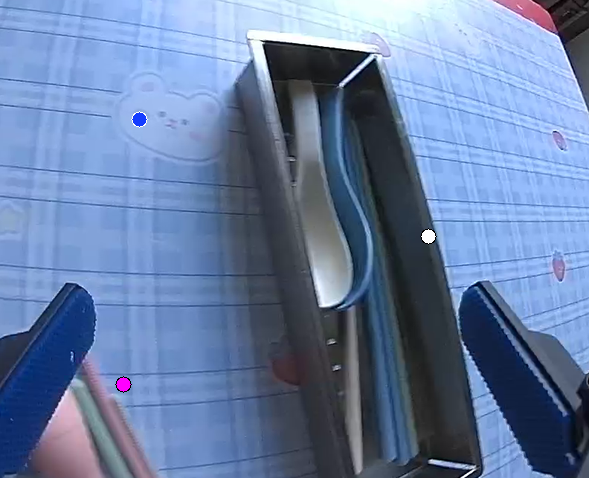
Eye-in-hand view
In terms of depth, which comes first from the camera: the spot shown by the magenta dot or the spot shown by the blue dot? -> The spot shown by the magenta dot, it seems.
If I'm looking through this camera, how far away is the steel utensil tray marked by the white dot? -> Somewhere near 264 mm.
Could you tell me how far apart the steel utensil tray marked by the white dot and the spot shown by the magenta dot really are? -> The distance is about 186 mm.
